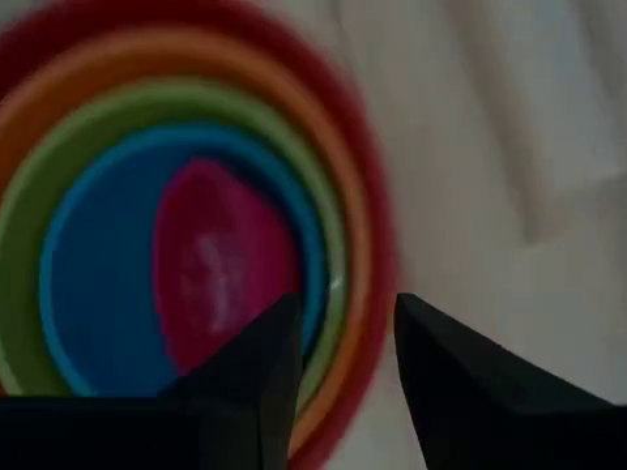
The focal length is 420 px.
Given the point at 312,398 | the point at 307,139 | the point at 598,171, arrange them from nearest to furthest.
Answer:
1. the point at 312,398
2. the point at 307,139
3. the point at 598,171

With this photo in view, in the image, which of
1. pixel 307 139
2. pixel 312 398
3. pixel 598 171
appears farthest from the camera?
pixel 598 171

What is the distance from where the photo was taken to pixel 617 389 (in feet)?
0.753

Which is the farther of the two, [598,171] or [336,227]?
[598,171]

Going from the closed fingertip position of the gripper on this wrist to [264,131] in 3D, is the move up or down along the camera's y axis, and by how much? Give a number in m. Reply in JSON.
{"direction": "up", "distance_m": 0.068}

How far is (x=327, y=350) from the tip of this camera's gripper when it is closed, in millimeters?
68

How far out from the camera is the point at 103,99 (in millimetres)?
218

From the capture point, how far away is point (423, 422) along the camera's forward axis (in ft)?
0.282

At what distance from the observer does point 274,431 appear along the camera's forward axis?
7.2cm

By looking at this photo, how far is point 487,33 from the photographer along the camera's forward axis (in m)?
0.267

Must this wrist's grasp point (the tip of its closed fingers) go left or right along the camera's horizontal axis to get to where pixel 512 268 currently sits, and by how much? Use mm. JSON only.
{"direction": "right", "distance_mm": 108}

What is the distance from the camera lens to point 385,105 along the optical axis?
0.276m

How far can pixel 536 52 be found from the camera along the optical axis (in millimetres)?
259

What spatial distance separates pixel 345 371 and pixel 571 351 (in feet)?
0.488

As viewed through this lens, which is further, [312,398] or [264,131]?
[264,131]

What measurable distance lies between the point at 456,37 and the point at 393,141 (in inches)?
3.06

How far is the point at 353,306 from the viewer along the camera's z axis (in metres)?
0.169

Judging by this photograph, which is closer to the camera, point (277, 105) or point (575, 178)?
point (277, 105)

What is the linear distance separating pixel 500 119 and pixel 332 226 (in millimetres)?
148

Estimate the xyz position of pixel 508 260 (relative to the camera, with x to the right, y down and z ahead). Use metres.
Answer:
(0.114, 0.015, 0.249)

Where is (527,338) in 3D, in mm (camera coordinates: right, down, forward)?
(122, 59, 242)

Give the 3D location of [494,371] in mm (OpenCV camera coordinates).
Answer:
(28, 21, 66)

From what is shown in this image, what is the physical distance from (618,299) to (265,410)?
9.64 inches

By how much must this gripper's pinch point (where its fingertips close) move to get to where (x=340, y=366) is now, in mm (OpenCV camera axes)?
(2, 33, 57)

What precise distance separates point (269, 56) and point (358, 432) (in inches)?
8.53

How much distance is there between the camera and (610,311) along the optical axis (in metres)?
0.235

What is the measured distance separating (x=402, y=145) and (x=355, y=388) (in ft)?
0.530
